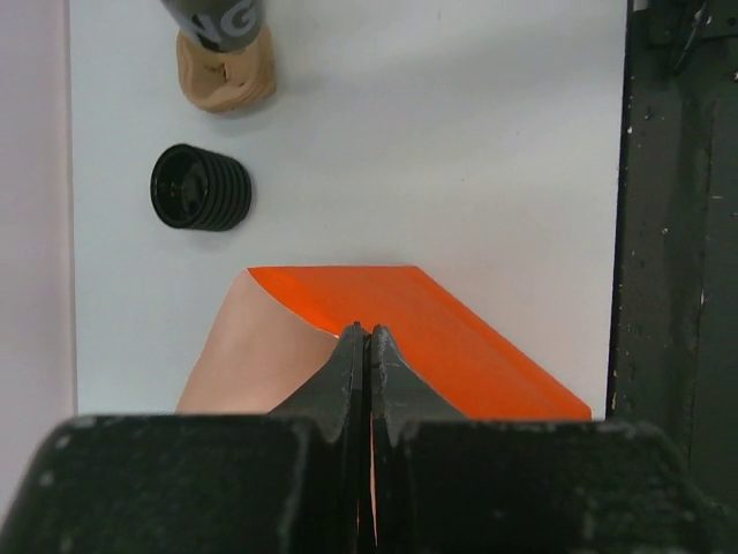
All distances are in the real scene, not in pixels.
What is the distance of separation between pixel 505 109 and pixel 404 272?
7.13 inches

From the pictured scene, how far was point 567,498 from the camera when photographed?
0.031 m

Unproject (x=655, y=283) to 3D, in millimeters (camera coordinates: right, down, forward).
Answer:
(242, 2, 382)

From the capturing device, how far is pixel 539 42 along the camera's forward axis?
0.408 meters

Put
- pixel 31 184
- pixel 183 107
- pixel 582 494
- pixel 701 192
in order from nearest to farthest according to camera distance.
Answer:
1. pixel 582 494
2. pixel 701 192
3. pixel 183 107
4. pixel 31 184

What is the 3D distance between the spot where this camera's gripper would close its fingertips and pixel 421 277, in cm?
29.7

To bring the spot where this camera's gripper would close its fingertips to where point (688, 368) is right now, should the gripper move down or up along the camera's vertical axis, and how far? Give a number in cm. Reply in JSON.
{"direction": "down", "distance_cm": 5.6}

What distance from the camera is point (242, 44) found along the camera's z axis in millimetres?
338

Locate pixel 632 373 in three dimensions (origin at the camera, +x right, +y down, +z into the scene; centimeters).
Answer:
(22.8, 8.1, 39.3)

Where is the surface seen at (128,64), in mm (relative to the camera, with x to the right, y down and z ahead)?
(-326, -288, 595)

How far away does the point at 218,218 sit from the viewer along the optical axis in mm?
488

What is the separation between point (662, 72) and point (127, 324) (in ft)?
2.222

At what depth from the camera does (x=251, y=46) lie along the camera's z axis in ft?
1.471

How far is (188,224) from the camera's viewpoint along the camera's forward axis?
474 mm

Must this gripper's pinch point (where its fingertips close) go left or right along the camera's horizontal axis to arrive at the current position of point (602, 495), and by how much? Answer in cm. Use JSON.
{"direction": "right", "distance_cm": 1.8}

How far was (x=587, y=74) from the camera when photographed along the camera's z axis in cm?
39.5

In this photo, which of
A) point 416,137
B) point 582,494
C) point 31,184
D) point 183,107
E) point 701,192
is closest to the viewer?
point 582,494

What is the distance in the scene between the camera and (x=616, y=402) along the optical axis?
0.398 m

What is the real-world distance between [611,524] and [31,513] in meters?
0.039

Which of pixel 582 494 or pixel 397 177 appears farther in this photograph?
pixel 397 177

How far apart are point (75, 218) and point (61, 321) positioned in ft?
0.513

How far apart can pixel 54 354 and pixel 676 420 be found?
0.787m

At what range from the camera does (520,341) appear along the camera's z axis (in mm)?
428

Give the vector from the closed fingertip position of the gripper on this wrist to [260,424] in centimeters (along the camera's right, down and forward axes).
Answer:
(-0.7, -0.7, -11.5)

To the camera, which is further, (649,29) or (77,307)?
(77,307)

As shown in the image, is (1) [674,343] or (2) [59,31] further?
(2) [59,31]

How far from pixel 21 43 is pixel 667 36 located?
0.762m
